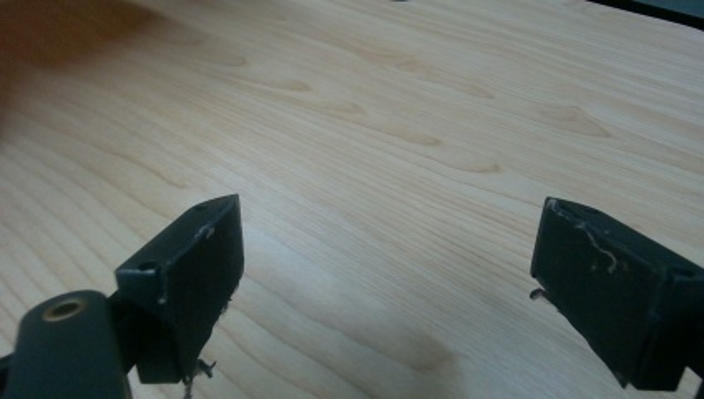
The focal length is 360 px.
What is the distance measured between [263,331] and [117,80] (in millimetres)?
183

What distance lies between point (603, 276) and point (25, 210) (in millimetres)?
208

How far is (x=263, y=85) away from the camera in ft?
0.717

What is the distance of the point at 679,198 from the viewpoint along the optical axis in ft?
0.593

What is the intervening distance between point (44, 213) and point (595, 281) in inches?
7.83

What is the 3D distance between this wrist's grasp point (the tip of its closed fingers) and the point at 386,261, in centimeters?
4.1

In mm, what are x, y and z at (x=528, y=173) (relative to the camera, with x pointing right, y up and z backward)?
(91, 13, -185)

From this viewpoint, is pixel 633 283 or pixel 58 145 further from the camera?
pixel 58 145

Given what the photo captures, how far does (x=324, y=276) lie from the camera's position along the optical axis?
0.468 ft

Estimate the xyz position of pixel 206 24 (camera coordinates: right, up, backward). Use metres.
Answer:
(-0.106, 0.128, -0.263)

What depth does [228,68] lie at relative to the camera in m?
0.228

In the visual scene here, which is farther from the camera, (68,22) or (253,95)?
(68,22)

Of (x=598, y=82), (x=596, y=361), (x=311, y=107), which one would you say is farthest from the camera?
(x=598, y=82)

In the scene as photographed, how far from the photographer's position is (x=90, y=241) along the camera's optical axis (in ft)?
0.479

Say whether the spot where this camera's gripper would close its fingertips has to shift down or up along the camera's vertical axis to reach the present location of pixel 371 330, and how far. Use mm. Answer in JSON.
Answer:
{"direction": "down", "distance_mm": 41}

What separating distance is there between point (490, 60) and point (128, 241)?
0.801 feet

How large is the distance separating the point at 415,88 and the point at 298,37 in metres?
0.097

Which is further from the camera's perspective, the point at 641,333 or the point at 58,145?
the point at 58,145

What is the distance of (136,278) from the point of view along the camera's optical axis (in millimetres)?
61

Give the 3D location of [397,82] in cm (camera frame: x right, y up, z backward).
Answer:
(2.9, 7.4, -22.9)

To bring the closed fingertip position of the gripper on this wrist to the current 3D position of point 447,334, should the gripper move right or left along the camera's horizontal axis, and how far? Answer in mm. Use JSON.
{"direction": "right", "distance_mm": 26}

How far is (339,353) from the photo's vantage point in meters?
0.125

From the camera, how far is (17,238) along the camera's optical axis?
0.145m

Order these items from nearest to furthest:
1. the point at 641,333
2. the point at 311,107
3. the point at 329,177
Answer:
the point at 641,333 < the point at 329,177 < the point at 311,107

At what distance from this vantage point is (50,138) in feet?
0.596

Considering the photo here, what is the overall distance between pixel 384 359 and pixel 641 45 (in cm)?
31.7

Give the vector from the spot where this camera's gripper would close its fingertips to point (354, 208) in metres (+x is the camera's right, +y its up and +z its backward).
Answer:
(-0.007, 0.002, -0.052)
